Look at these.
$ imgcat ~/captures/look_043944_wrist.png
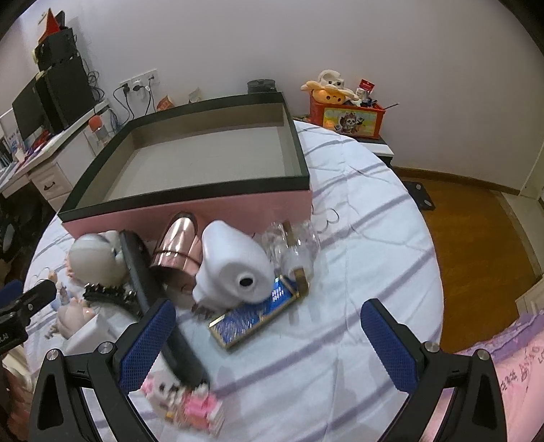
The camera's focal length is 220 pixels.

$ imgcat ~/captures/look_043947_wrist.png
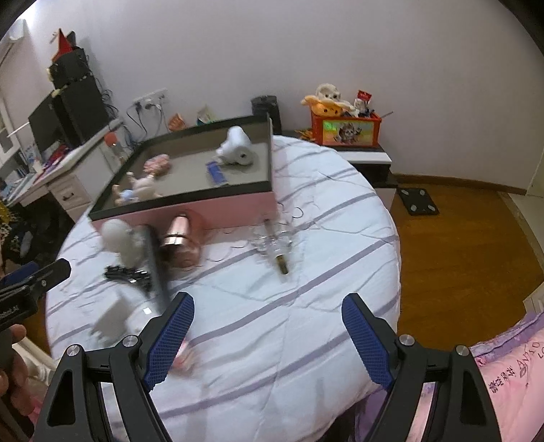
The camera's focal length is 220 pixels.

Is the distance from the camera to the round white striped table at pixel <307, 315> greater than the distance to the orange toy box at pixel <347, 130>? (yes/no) no
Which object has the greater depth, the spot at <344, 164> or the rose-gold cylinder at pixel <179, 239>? spot at <344, 164>
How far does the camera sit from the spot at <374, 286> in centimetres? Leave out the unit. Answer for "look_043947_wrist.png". 19.4
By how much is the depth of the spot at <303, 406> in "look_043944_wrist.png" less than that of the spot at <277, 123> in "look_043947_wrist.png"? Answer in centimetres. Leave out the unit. 93.4
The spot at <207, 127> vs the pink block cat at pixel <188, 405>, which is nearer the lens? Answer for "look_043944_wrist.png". pink block cat at pixel <188, 405>
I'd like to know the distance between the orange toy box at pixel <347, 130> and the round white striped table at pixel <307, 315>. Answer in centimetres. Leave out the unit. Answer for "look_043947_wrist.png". 98.2
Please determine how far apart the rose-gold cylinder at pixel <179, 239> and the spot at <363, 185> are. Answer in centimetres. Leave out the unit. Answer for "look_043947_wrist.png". 25.6
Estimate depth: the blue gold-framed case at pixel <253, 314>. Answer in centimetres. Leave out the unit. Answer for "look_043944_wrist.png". 14.4
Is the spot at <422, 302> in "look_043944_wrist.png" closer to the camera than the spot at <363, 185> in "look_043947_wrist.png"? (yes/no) yes
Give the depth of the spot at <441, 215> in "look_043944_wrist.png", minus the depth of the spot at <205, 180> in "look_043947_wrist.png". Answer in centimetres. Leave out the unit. 80.4
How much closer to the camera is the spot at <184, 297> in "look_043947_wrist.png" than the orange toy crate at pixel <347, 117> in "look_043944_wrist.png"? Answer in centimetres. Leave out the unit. 78.4
